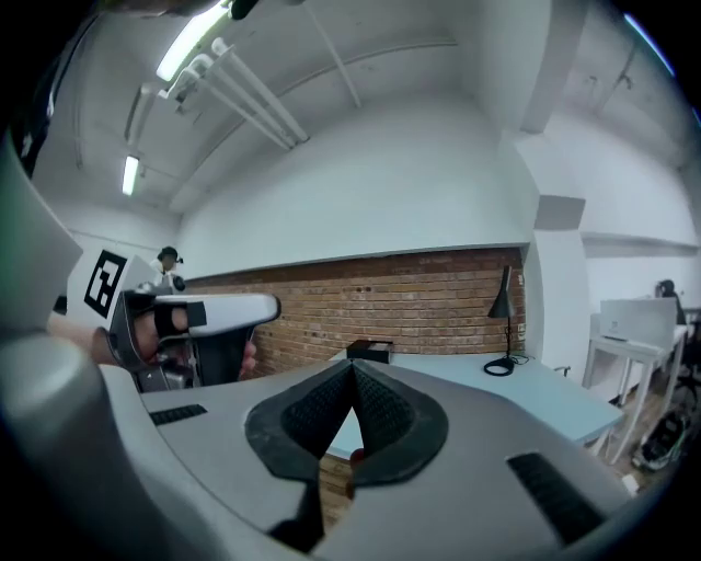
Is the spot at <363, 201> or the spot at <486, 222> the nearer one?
spot at <486, 222>

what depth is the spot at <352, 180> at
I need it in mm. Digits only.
1150

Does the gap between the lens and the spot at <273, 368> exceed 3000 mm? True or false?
False

